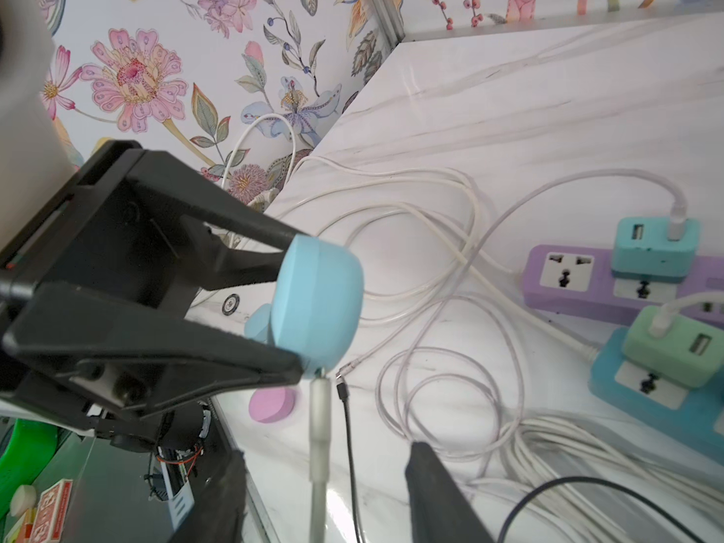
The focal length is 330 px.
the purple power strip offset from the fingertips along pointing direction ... 19 cm.
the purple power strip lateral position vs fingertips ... 21 cm to the right.
